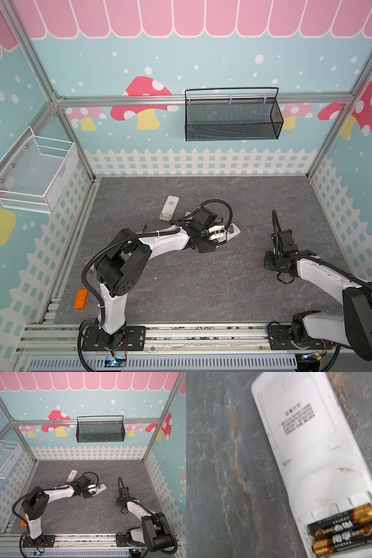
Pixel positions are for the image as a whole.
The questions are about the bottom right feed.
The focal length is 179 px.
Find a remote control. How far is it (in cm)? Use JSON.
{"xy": [322, 458], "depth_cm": 11.7}
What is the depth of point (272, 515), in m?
0.153
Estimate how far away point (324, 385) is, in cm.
11.7
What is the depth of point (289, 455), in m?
0.130
